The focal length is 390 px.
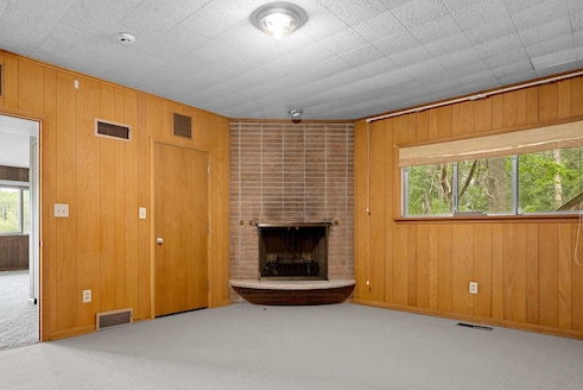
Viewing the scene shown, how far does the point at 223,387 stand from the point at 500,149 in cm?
365

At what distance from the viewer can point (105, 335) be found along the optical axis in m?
3.55

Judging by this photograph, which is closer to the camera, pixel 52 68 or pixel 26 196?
pixel 52 68

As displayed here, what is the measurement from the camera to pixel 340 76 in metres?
3.99

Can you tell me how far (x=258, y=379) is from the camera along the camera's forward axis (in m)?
2.57

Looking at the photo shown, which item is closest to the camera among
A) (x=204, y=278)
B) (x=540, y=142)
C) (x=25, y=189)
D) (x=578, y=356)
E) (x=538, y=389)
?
(x=538, y=389)

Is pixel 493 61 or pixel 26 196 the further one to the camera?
pixel 26 196

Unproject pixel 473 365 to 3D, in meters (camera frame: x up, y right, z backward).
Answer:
(-1.26, 1.33, -2.97)

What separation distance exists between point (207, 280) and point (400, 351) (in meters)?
2.63

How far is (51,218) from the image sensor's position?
3.47m

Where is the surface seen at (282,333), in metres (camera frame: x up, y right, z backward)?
(-1.34, -0.10, -3.74)

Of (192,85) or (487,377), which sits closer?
(487,377)

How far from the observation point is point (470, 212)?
4588 mm

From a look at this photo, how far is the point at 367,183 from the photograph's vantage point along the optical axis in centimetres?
540

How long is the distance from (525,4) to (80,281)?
4233 mm

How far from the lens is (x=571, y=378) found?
2.77 m

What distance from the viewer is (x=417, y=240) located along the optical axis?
16.2 feet

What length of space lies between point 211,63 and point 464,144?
9.50 feet

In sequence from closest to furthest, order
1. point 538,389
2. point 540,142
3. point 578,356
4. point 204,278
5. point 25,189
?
point 538,389 → point 578,356 → point 540,142 → point 204,278 → point 25,189

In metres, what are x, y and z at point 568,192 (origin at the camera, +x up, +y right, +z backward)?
(0.02, 2.70, -4.11)

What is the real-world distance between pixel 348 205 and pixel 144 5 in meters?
3.66

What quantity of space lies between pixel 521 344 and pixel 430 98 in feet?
8.89

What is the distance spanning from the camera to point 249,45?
10.7 ft
